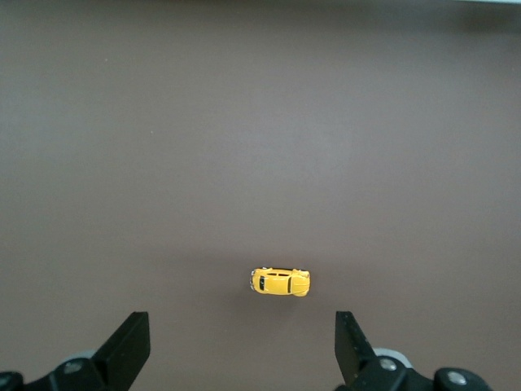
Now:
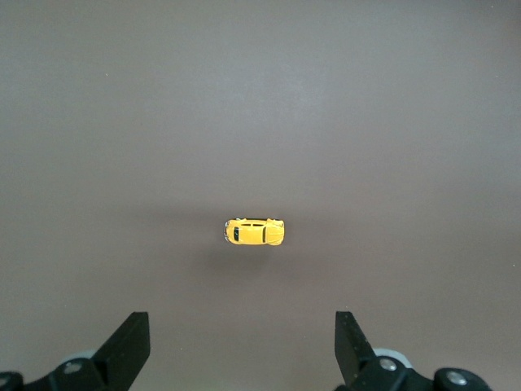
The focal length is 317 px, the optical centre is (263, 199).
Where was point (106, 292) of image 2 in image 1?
hidden
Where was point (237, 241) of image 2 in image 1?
[262, 290]
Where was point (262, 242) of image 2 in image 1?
[287, 292]
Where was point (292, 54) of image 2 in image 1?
[319, 113]
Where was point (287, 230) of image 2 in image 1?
[313, 281]
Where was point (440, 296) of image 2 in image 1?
[481, 362]
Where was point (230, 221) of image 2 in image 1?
[256, 270]
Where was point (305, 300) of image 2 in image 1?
[331, 357]
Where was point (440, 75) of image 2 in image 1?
[465, 132]
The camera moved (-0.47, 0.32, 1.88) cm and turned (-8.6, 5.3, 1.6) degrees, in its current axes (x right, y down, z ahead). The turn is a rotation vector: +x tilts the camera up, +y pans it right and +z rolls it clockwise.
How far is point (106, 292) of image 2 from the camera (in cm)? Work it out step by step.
Match in image 1: hidden, so can't triangulate
Estimated depth ≈ 61.2 cm
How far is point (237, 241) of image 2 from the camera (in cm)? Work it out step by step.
Match in image 1: (262, 290)
Lens distortion: small
Corrected for the turn = (262, 290) rotated by (8.6, -5.3, -1.6) degrees = (235, 241)
Parallax in x = 235 − 237 = -2 px, too small to triangulate
Estimated depth ≈ 57.0 cm
